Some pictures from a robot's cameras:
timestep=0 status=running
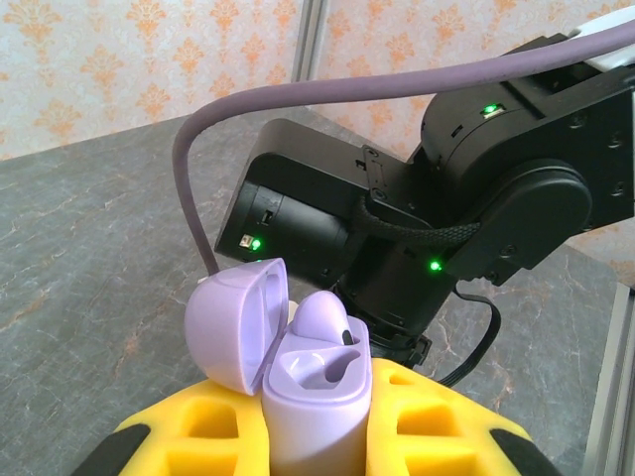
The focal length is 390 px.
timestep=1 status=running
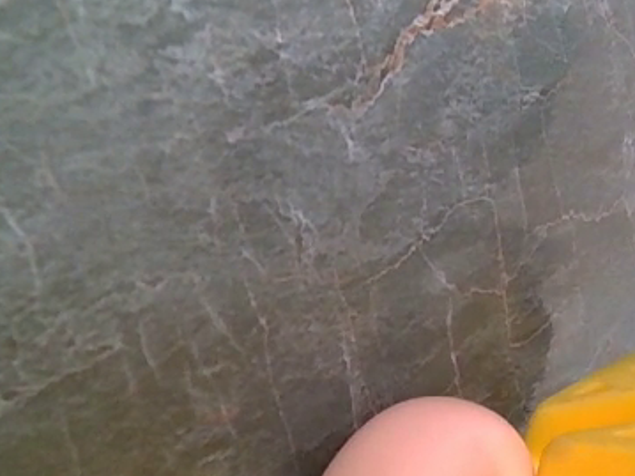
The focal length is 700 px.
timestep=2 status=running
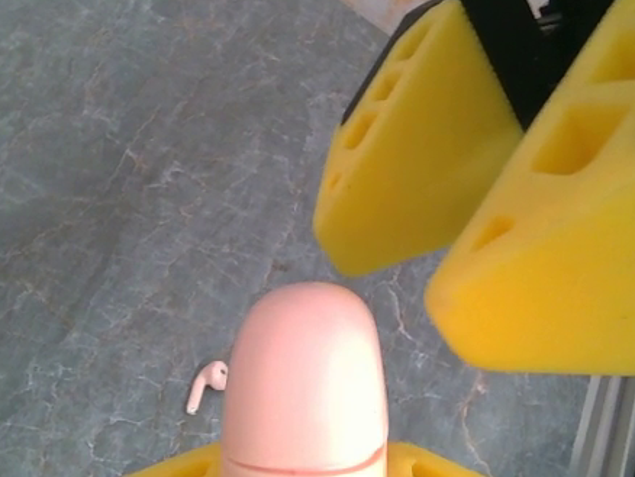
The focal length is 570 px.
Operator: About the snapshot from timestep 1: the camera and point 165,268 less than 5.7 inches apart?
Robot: Yes.
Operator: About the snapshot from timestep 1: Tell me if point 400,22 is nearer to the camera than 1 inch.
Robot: No.
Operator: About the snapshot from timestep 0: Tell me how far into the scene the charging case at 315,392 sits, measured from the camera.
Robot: From where the picture was taken, the charging case at 315,392 is about 2.6 inches away.
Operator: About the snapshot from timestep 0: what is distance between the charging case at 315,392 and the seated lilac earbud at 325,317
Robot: Straight-line distance, the charging case at 315,392 to the seated lilac earbud at 325,317: 0.9 inches.
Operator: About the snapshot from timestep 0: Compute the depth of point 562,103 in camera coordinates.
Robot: The depth of point 562,103 is 5.2 inches.
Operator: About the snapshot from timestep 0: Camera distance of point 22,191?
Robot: Point 22,191 appears at a camera distance of 18.2 inches.
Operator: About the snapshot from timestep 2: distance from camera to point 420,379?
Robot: The estimated depth of point 420,379 from the camera is 14.5 inches.
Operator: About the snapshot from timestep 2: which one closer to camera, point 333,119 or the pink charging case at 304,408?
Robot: Between point 333,119 and the pink charging case at 304,408, the one closer to the camera is the pink charging case at 304,408.
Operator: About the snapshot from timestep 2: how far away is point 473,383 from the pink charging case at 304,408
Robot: The vector from the pink charging case at 304,408 to point 473,383 has a length of 13.7 inches.
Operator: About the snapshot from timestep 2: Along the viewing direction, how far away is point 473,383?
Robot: Looking through the camera, point 473,383 is about 15.1 inches away.
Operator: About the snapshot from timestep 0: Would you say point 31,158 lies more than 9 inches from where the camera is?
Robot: Yes.
